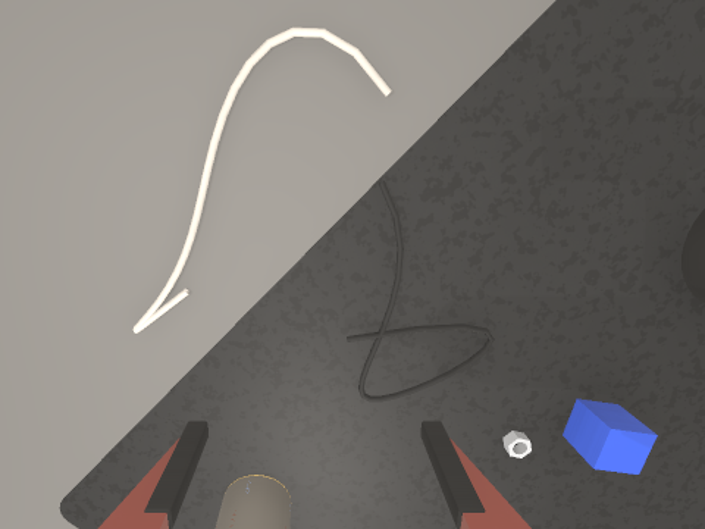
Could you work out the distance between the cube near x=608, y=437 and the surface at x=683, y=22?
about 25 cm
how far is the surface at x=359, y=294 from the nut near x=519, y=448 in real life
about 17 cm
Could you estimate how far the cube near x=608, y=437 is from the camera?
about 26 cm
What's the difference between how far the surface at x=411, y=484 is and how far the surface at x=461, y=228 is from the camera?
about 5 cm
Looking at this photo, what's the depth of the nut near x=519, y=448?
about 29 cm
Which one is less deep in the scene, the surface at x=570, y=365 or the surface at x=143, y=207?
the surface at x=143, y=207
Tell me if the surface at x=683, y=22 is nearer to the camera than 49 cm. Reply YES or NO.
YES
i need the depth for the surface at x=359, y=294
about 25 cm
